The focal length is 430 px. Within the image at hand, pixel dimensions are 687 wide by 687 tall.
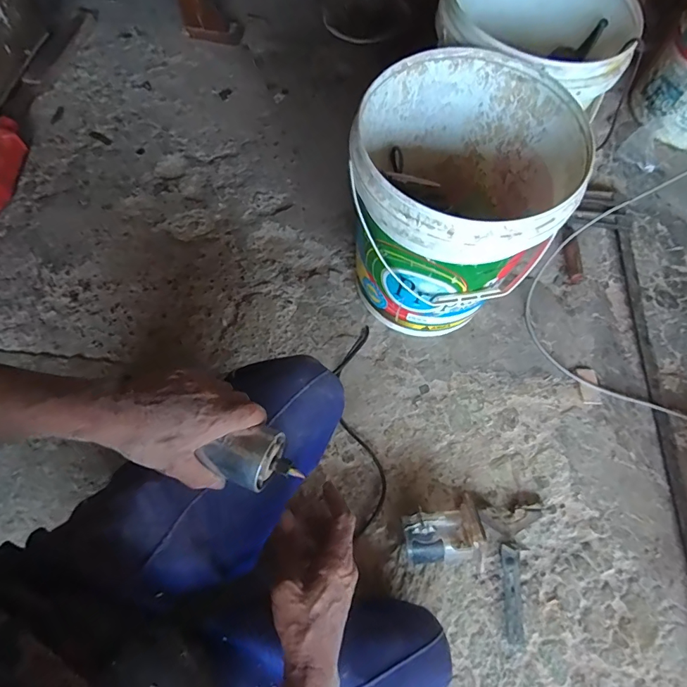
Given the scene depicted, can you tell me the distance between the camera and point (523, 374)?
817 millimetres

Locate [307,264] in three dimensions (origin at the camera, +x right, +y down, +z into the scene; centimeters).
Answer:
(-7.6, -16.6, 90.5)

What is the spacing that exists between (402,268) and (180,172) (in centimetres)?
61.9

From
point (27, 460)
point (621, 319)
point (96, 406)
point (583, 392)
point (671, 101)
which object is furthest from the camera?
point (671, 101)

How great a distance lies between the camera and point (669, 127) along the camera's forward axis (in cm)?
104.1

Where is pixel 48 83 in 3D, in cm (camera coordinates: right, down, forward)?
(-68.8, -60.7, 100.9)

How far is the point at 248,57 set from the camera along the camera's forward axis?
1.114 m

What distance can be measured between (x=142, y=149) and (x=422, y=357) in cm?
77.9

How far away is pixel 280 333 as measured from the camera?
2.715 feet

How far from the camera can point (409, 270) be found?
63.7cm

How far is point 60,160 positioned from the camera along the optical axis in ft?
3.113

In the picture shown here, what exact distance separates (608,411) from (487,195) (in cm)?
45.7

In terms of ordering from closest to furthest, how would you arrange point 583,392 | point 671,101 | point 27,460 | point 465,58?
point 465,58 < point 27,460 < point 583,392 < point 671,101

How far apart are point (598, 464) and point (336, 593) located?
59.6 cm

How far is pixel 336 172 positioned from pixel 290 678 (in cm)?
90.1

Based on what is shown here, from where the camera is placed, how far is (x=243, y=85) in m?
1.070

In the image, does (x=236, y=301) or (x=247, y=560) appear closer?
(x=247, y=560)

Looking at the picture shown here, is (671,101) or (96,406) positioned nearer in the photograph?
(96,406)

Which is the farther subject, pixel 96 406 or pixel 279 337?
pixel 279 337

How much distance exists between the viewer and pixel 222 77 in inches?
42.31

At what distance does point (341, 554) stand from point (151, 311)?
0.619 meters

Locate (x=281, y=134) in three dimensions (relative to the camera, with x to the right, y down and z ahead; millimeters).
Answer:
(-147, -492, 1019)

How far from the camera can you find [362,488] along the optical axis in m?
0.736
